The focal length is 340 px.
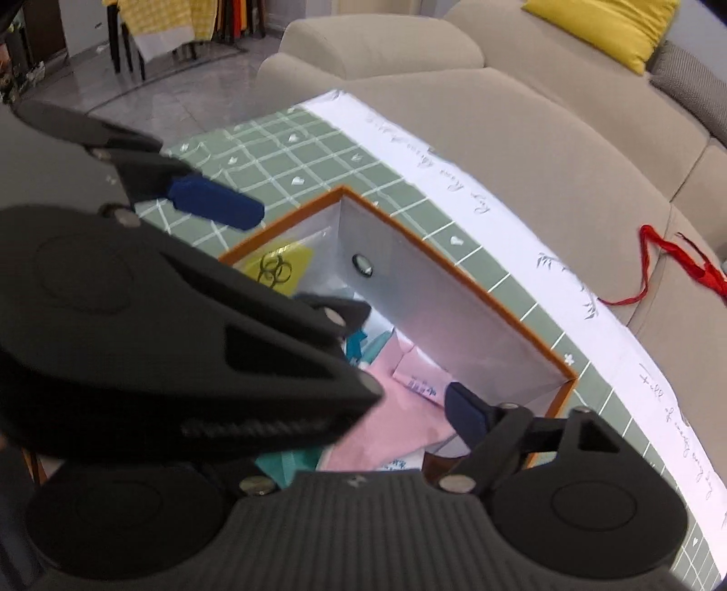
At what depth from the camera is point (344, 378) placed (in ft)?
0.232

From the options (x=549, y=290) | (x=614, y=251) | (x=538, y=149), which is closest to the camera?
(x=549, y=290)

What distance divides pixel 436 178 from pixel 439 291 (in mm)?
266

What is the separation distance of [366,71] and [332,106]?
0.775 feet

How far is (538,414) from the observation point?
187 millimetres

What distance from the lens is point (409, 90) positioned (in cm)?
60.4

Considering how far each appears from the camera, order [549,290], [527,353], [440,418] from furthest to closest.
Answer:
[549,290], [440,418], [527,353]

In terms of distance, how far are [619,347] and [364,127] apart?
482 mm

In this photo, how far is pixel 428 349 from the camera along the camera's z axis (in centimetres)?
28.7

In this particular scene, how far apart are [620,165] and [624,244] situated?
1.089ft

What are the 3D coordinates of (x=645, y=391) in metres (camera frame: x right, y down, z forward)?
(0.355, 0.104, 0.299)

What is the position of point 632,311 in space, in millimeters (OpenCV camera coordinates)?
(406, 6, 384)

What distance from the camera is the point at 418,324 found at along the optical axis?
0.274m

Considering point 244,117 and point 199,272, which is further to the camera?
point 244,117

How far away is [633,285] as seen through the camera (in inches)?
15.74

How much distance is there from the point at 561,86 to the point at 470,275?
0.849m

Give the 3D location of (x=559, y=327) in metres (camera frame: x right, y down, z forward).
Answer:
(0.223, 0.023, 0.332)

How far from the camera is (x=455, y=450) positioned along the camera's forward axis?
0.254 meters

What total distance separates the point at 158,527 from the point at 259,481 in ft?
0.080

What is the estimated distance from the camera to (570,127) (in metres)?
0.631

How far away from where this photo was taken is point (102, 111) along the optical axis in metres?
1.276

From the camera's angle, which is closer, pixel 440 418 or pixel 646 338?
pixel 440 418

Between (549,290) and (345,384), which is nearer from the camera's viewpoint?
(345,384)
